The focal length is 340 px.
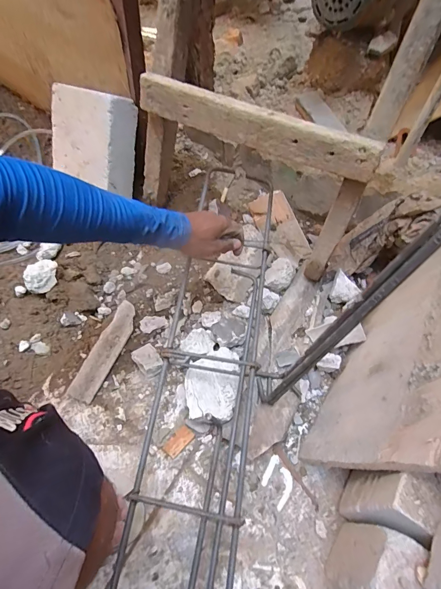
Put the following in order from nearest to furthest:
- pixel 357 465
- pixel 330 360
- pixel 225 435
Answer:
1. pixel 357 465
2. pixel 225 435
3. pixel 330 360

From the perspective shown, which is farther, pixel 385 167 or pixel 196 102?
pixel 385 167

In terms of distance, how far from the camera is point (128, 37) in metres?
0.617

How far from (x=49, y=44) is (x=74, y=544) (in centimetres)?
94.8

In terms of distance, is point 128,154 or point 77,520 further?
point 128,154

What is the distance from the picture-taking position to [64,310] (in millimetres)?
710

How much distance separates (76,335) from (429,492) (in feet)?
2.027

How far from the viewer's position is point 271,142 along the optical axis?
559mm

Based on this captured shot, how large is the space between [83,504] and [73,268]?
651mm

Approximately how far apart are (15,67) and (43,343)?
0.793 m

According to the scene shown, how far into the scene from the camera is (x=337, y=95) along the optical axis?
866mm

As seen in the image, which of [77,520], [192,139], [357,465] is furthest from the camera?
[192,139]

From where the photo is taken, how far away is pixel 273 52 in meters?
0.945

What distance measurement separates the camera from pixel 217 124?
0.571 meters

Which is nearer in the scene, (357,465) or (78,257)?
(357,465)

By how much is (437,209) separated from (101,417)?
2.266 feet

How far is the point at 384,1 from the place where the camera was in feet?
2.260

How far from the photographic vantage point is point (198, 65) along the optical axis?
0.787 meters

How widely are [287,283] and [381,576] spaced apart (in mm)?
494

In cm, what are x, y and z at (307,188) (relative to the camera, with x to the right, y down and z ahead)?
(20.5, -25.1, 80.3)

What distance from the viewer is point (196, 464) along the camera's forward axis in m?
0.561

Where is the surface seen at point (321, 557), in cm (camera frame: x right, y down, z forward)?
(14.6, 38.2, 49.3)

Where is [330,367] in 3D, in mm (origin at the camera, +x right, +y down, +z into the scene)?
(202, 134, 626)
